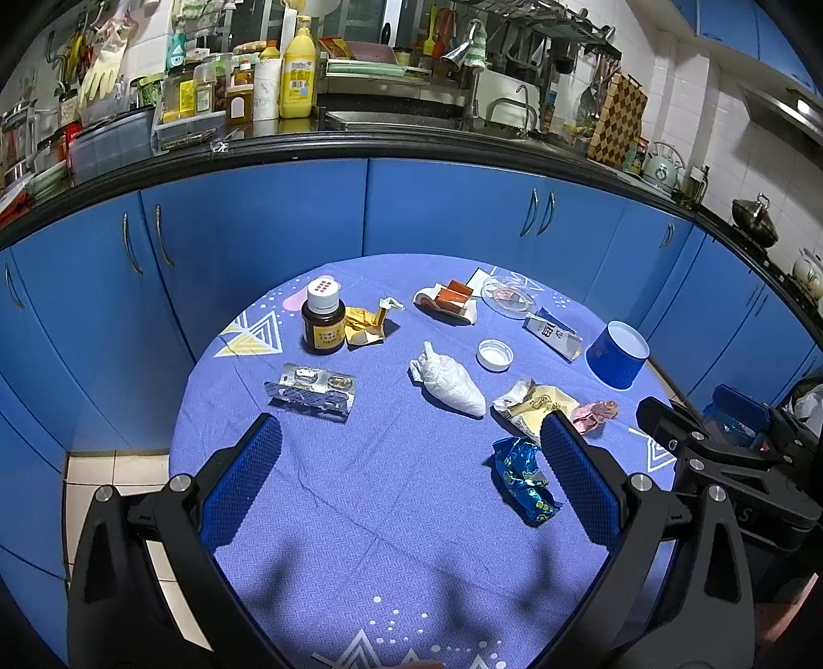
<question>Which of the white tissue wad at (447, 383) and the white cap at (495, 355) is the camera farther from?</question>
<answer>I'd go with the white cap.</answer>
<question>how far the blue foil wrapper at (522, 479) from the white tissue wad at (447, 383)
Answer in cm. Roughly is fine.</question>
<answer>Estimated: 11 centimetres.</answer>
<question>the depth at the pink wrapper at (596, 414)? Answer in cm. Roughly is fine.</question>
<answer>I'd say 27 centimetres.</answer>
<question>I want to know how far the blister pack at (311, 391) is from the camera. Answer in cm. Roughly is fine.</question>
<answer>The camera is 25 centimetres from the blister pack at (311, 391).</answer>
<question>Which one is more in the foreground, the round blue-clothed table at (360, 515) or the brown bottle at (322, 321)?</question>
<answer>The round blue-clothed table.</answer>
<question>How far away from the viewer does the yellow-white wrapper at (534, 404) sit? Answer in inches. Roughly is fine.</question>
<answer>Roughly 11 inches from the viewpoint.</answer>
